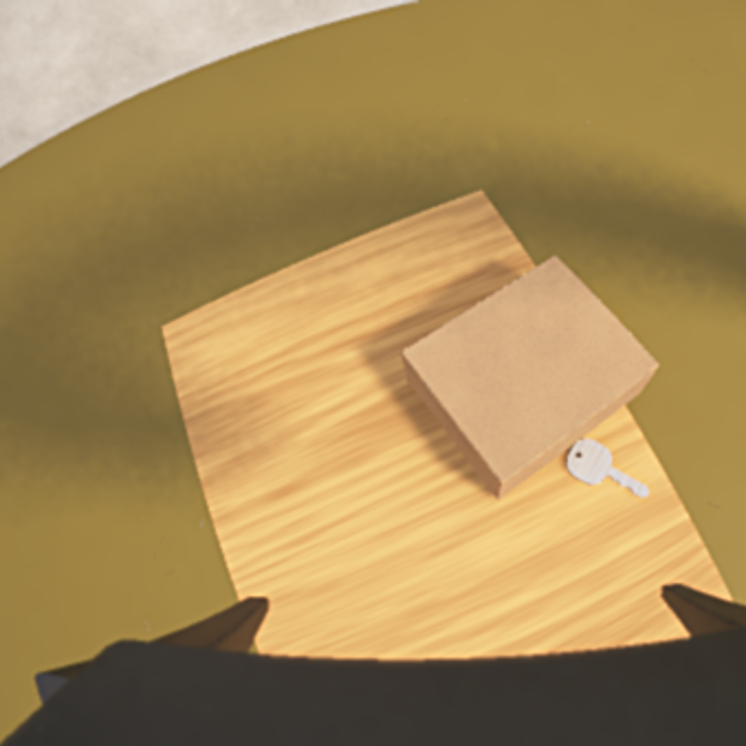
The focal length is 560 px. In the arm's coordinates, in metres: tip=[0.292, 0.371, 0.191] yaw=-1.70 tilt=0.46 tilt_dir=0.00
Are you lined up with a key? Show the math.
Key: pixel (599, 467)
Spot straight below the gripper: (468, 612)
Gap right in the picture ≈ 0.083 m
Gap up in the picture ≈ 0.082 m
Picture right, in the arm's axes = (cos(yaw), sin(yaw)) = (cos(-1.70), sin(-1.70)) = (-0.129, -0.992)
Picture up, in the arm's axes = (-sin(yaw), cos(yaw)) = (0.992, -0.129)
Move = gap right × picture right + gap up × picture up = 0.083 × (-0.129, -0.992) + 0.082 × (0.992, -0.129) = (0.071, -0.093) m
Goal = tip + move = (0.292, 0.371) + (0.071, -0.093) = (0.363, 0.278) m
Length of the move = √(0.071² + (-0.093)²) = 0.117 m
Lined up (within 0.02 m)? 0.117 ≥ 0.02, so no
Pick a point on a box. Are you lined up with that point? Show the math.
Box: pixel (527, 373)
Spot straight below the gripper: (468, 612)
Gap right in the picture ≈ 0.038 m
Gap up in the picture ≈ 0.129 m
Picture right, in the arm's axes = (cos(yaw), sin(yaw)) = (cos(-1.70), sin(-1.70)) = (-0.129, -0.992)
Picture up, in the arm's axes = (-sin(yaw), cos(yaw)) = (0.992, -0.129)
Move = gap right × picture right + gap up × picture up = 0.038 × (-0.129, -0.992) + 0.129 × (0.992, -0.129) = (0.123, -0.054) m
Goal = tip + move = (0.292, 0.371) + (0.123, -0.054) = (0.415, 0.317) m
Length of the move = √(0.123² + (-0.054)²) = 0.134 m
Lined up (within 0.02 m)? 0.134 ≥ 0.02, so no
